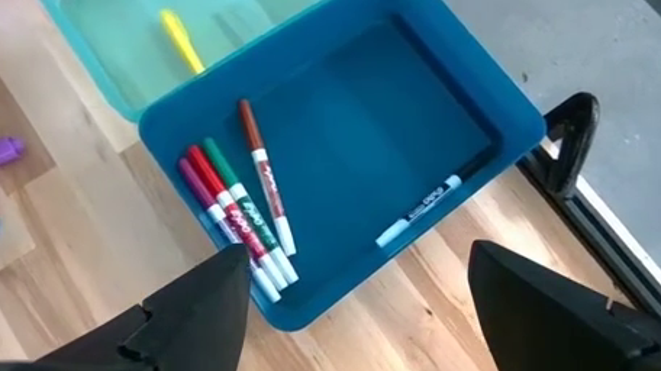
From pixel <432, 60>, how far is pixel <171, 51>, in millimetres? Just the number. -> 232
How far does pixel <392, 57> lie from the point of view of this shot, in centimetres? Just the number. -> 42.8
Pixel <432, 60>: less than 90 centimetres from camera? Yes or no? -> Yes.
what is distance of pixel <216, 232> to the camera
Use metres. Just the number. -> 0.345
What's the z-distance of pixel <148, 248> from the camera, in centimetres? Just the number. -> 36.6
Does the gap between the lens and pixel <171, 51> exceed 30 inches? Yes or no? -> No.
